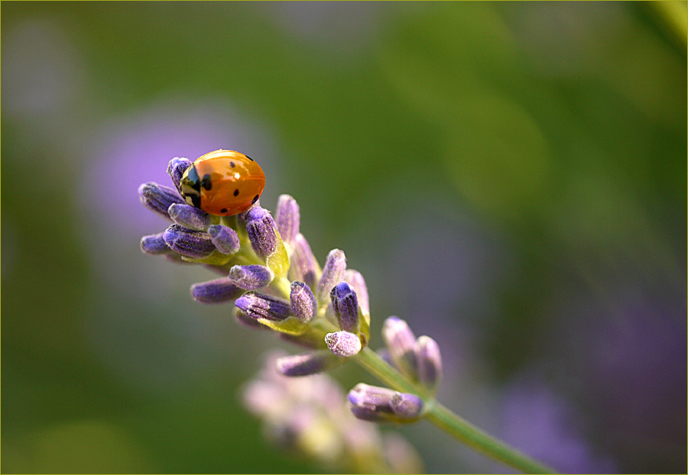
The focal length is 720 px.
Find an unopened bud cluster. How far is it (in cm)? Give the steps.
Location: (290, 293)
Opposite edges: (141, 185), (432, 394)
Apparent size = sqrt((432 - 141)**2 + (394 - 185)**2) = 358 px
True size ~ 3.1 cm
Distance = focal length * true size / apparent size = 720 * 3.1 / 358 = 6.2 cm
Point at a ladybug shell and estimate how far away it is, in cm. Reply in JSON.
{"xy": [226, 182], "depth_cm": 6.2}
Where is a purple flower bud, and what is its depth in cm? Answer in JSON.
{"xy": [384, 404], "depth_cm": 6.2}
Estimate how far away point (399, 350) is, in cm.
6.8
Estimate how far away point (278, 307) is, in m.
0.061
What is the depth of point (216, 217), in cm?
6.5
